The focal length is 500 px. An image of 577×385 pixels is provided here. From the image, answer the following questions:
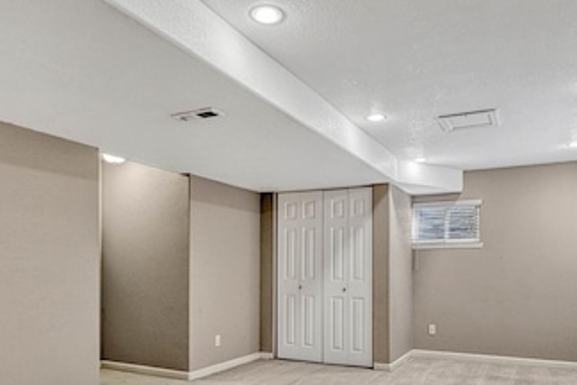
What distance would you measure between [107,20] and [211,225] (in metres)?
3.71

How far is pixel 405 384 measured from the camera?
16.0 ft

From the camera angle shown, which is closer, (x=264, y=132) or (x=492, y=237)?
(x=264, y=132)

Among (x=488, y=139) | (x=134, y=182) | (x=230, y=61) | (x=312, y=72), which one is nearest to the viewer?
(x=230, y=61)

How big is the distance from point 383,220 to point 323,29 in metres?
3.44

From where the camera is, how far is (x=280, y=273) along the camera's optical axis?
6.43 m

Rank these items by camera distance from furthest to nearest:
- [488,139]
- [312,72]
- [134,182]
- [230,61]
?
[134,182] > [488,139] > [312,72] > [230,61]

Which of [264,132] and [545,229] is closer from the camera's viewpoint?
[264,132]

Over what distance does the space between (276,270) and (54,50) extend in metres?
4.43

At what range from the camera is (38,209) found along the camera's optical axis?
376 cm

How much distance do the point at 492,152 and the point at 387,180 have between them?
1.15m

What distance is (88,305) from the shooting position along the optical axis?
408 centimetres

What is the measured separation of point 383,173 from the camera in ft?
17.4

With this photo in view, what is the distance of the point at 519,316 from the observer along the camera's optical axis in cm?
585

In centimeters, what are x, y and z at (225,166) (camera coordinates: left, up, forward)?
(61, 22, 495)

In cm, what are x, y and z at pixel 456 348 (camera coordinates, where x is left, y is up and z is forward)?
(-218, -202, 616)

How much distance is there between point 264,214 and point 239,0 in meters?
4.32

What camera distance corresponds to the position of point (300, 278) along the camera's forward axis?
630 centimetres

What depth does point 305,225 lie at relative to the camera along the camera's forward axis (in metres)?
6.37

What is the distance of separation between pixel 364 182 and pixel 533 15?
335 centimetres

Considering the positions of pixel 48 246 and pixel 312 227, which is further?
pixel 312 227

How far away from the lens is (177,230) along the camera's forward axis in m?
5.45

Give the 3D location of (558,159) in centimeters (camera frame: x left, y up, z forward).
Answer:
(-310, 35, 577)
